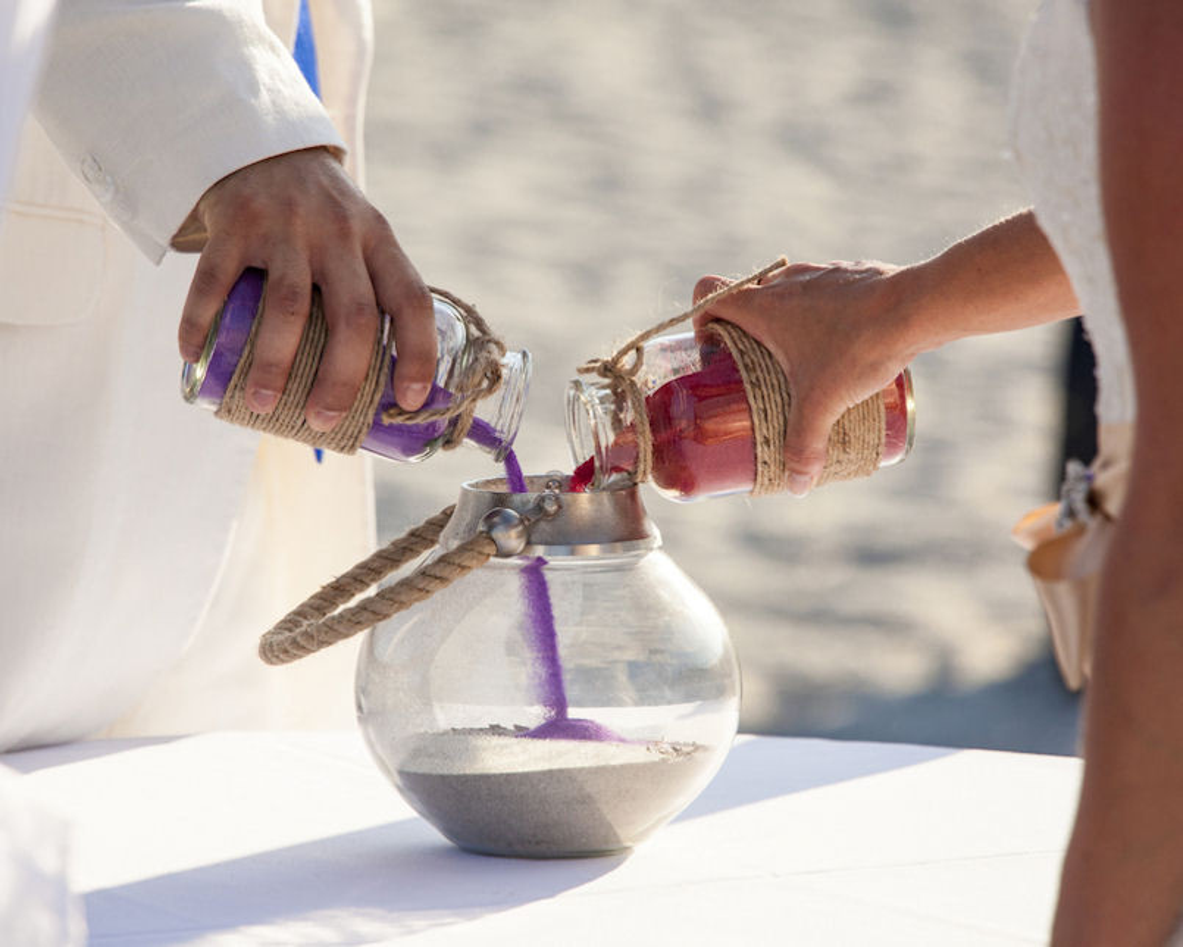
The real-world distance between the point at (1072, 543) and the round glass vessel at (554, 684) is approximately 32.3 cm.
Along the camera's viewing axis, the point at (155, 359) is 153.8 cm out.
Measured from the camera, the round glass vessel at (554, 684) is 111.0 cm away.
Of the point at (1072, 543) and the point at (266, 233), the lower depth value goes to the point at (1072, 543).
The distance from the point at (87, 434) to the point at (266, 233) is 38.0 cm.
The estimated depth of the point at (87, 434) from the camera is 151.6 cm.
